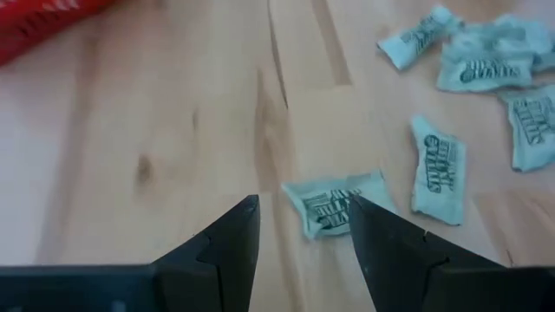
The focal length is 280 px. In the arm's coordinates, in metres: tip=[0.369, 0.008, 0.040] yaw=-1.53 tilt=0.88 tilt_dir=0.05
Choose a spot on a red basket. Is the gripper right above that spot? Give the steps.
Red basket: at (33, 18)
Spot straight below the gripper: (302, 229)
Error right in the picture: about -0.169 m
Error up in the picture: about 0.129 m
Picture right, in the arm's axes = (cos(yaw), sin(yaw)) = (cos(-1.53), sin(-1.53)) = (0.041, -0.999)
Picture up, in the arm's axes = (-sin(yaw), cos(yaw)) = (0.999, 0.041)
Move = error right * picture right + error up * picture up = -0.169 * (0.041, -0.999) + 0.129 * (0.999, 0.041) = (0.122, 0.174) m
New position = tip + move = (0.369, 0.008) + (0.122, 0.174) = (0.491, 0.182) m
Length of the move = sqrt(0.122^2 + 0.174^2) = 0.213 m
Lined up (within 0.02 m)? 0.213 >= 0.02, so no
